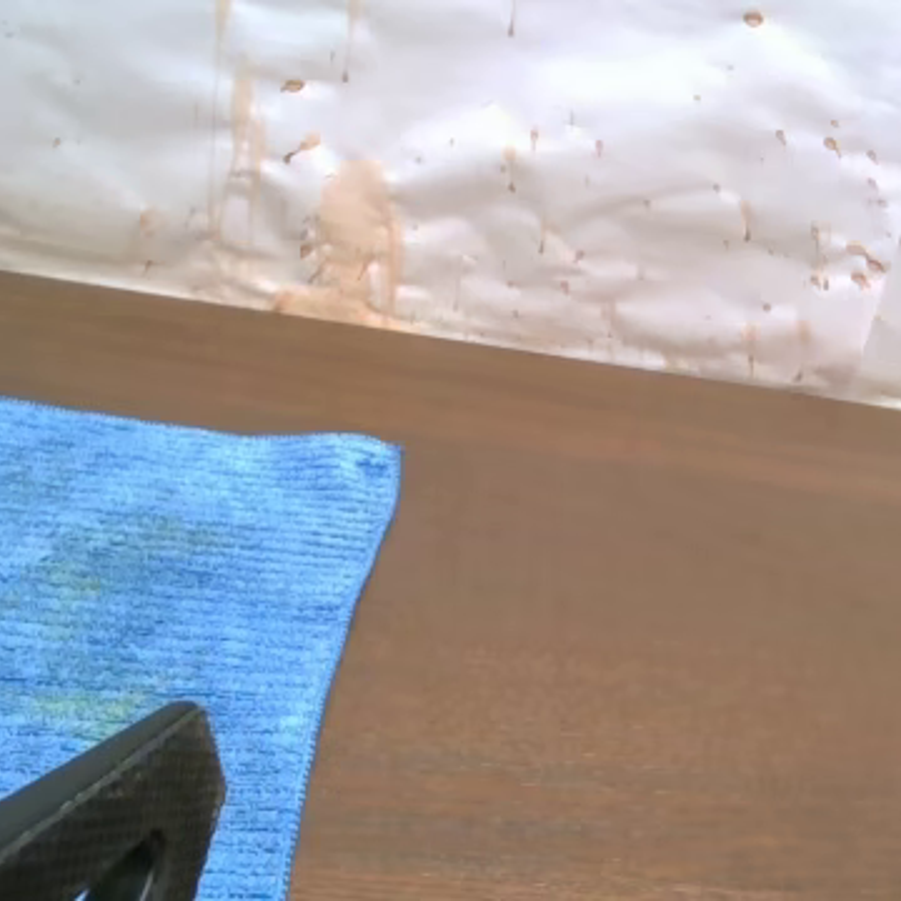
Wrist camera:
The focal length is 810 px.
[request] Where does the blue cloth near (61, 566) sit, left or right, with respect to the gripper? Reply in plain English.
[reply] To center on the blue cloth near (61, 566), the arm must translate left.
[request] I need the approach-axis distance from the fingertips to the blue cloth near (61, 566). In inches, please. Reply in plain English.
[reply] Looking down the gripper's axis, the fingertips are behind the blue cloth near (61, 566) by 7.7 inches.
